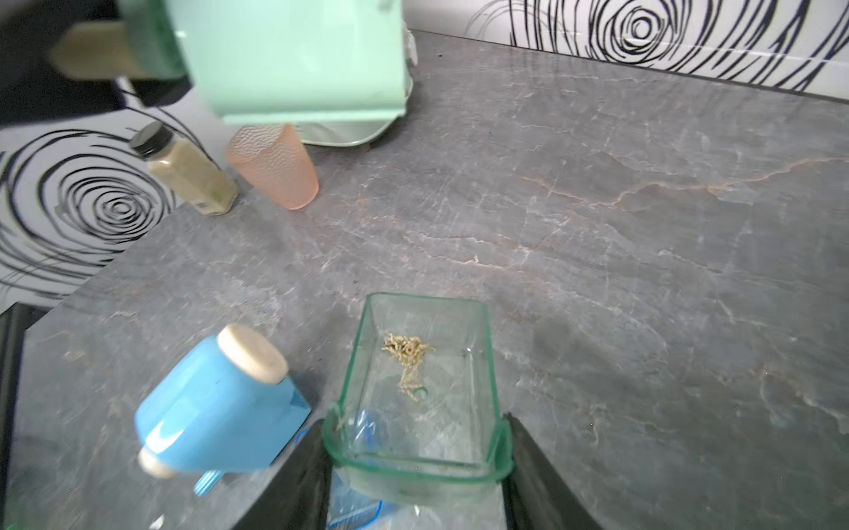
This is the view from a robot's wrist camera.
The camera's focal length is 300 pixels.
### How far in front of the tool tip does the pink cup sit along the gripper's pointing direction, ignoring sideways offset? No need to be exact.
about 245 mm

### How far in front of the tool tip does the bottle sit along the gripper's pointing direction, ignoring sideways offset? No need to be exact.
about 290 mm

### My fingers vs the pink cup: how far apart, left to right? No need to be exact.
145 mm to the left

### Where does the bottle sit laterally compared with the fingertips? No need to be exact.
269 mm to the left

### Looking at this wrist-camera photo, should the end effector go up or down to be pointed right at the bottle?
up

